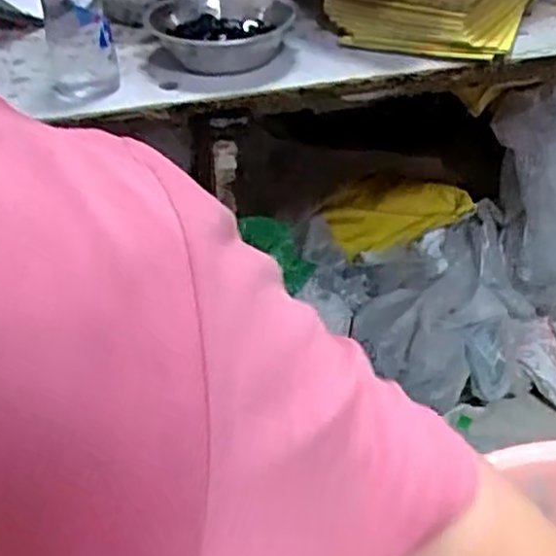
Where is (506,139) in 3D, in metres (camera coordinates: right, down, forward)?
(0.433, -0.262, 1.387)

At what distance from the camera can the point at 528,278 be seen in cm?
143.0

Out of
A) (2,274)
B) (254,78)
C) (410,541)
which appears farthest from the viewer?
(254,78)

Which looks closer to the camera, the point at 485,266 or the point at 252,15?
the point at 252,15

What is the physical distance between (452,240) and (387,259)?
143 millimetres

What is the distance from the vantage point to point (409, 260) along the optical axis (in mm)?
1476

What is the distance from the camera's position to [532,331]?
1405mm

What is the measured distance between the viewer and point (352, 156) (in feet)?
5.330

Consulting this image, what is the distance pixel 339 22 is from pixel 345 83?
11.9cm

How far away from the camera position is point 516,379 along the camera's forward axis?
1.409 metres

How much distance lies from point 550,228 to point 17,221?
1357 millimetres

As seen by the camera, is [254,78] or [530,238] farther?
[530,238]

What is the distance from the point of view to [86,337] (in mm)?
164

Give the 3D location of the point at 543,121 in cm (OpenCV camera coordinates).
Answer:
(47.8, -28.1, 131.5)

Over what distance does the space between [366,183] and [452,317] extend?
44.6 cm

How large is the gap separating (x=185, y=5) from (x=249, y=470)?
88.4cm

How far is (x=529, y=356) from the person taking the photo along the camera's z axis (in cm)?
139.5

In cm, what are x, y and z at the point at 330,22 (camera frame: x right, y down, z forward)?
(7.0, -33.7, 97.7)

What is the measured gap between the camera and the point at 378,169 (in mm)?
1597

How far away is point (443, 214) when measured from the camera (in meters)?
1.536

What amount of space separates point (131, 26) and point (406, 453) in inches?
34.17

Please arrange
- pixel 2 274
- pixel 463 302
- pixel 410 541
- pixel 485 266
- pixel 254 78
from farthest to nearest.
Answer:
pixel 485 266
pixel 463 302
pixel 254 78
pixel 410 541
pixel 2 274

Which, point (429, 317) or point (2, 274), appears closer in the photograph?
point (2, 274)
